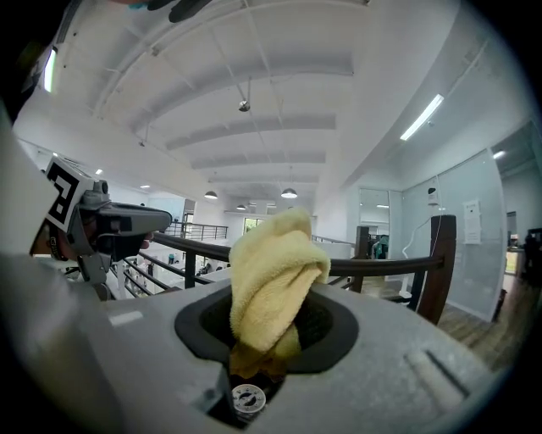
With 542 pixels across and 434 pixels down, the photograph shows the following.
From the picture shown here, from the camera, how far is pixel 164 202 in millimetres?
5067

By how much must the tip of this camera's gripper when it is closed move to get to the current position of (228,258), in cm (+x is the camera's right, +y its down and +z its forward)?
(-20.3, 17.5, 53.6)

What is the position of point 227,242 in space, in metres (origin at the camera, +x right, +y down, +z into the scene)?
(-2.328, 1.605, 7.093)

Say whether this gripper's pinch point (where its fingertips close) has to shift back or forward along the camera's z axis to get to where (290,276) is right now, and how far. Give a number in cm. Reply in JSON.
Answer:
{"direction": "back", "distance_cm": 3.2}

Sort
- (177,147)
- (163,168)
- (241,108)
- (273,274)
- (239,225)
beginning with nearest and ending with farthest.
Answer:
(273,274) → (241,108) → (177,147) → (163,168) → (239,225)

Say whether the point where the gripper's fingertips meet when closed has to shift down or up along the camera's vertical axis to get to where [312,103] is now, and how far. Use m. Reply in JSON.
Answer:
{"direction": "up", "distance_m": 2.384}

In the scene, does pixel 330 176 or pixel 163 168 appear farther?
pixel 163 168

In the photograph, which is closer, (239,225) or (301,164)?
(301,164)

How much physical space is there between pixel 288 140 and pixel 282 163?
3.306ft

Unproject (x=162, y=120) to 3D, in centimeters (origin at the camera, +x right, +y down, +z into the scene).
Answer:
(-287.9, -256.0, 241.8)

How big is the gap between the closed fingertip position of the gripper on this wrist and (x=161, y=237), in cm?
103.8

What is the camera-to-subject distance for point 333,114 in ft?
7.505

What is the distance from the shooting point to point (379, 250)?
3.498 m

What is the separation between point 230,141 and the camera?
11.624 ft

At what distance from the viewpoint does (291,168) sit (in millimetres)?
4546

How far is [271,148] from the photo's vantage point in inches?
147.74

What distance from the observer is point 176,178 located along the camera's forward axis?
4605mm

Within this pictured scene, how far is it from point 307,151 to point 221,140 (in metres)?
2.680

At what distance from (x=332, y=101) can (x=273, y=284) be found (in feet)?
10.797

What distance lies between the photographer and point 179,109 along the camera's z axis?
7.243 feet

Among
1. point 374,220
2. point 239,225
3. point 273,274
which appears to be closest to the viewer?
point 273,274

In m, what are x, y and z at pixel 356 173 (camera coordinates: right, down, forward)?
(1.468, -0.686, 1.824)

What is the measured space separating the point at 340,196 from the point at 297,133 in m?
2.008

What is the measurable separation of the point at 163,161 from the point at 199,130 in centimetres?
235.8

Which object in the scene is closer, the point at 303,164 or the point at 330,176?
the point at 330,176

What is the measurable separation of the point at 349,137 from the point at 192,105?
3394 millimetres

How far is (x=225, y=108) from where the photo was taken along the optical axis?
2.414m
